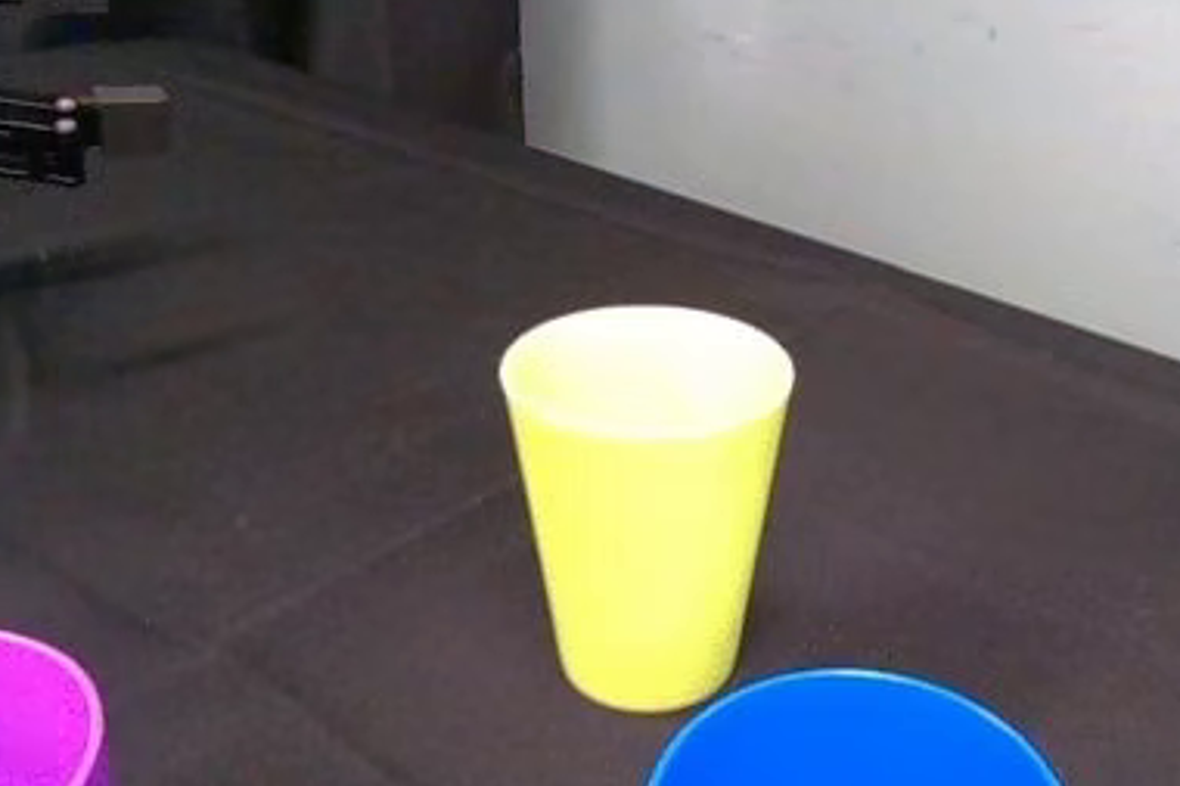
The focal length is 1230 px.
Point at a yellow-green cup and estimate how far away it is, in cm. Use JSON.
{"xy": [607, 479], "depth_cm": 25.0}
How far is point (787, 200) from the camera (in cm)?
90.4
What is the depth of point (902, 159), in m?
0.825
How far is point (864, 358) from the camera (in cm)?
46.2
